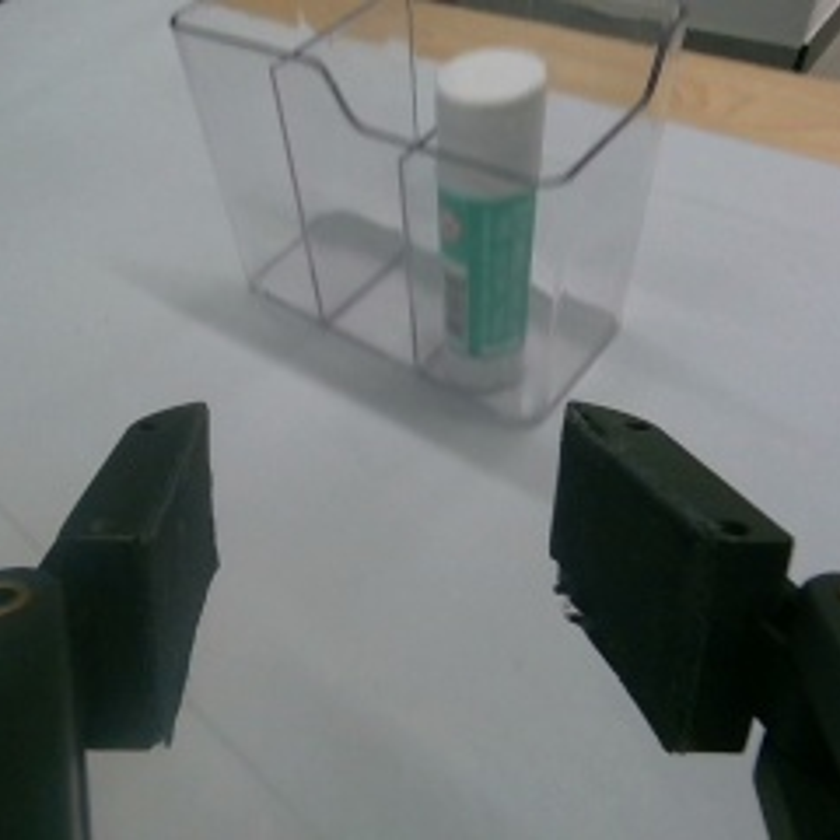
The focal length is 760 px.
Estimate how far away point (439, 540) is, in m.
0.21
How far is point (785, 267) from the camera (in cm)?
26.1
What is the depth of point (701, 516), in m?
0.07
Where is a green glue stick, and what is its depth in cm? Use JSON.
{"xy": [491, 78], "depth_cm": 17.5}
